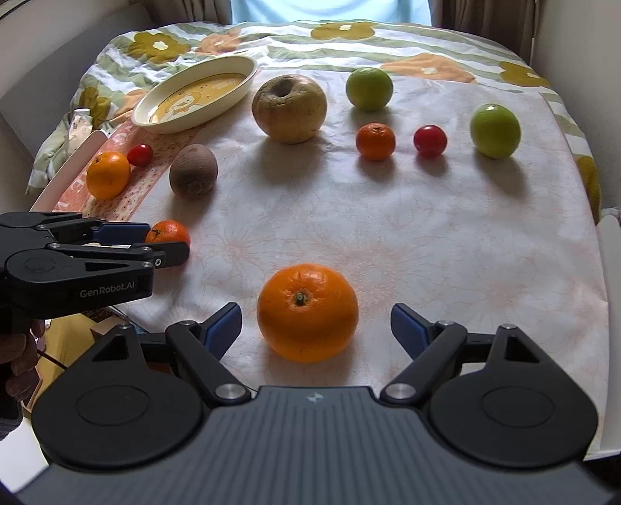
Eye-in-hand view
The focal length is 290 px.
Q: How far is the surface at <301, 199> from me, looking through this camera?
(a) 35 cm (b) 24 cm (c) 73 cm (d) 50 cm
A: b
Q: How far is the surface at <124, 88> from me, looking through this camera?
(a) 180 cm (b) 87 cm
A: b
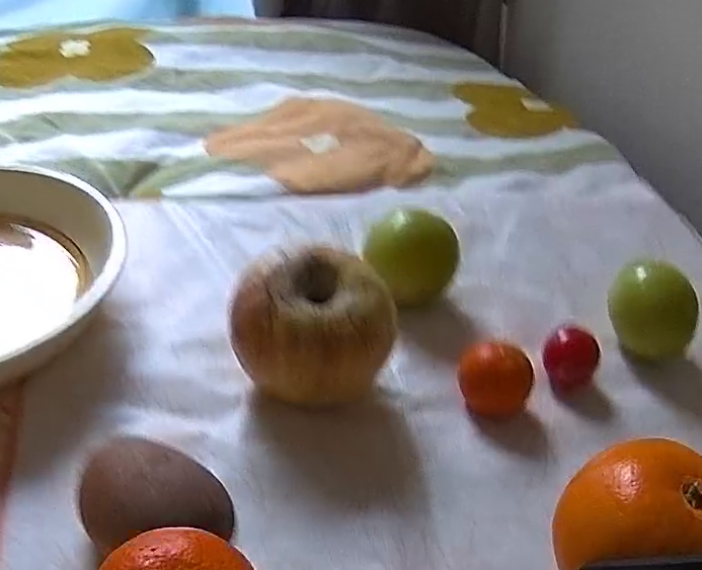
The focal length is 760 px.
Q: How far is the surface at <171, 50> from me, looking through this camera?
(a) 167 cm (b) 117 cm
A: b
Q: How far is the surface at <695, 211> from me, looking through this camera?
(a) 75 cm (b) 49 cm (c) 33 cm (d) 113 cm
A: d
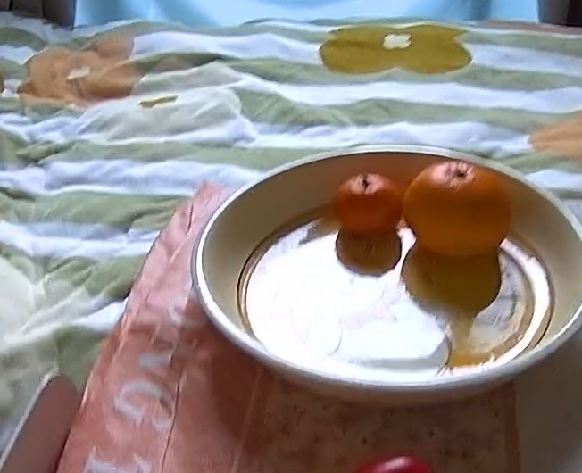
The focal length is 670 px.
Q: How far is the surface at <215, 389> from me, looking through this camera?
(a) 30 cm (b) 17 cm (c) 52 cm
A: a
Q: How far is the surface at <437, 73> from me, looking through this camera?
(a) 72 cm (b) 106 cm (c) 49 cm
A: b
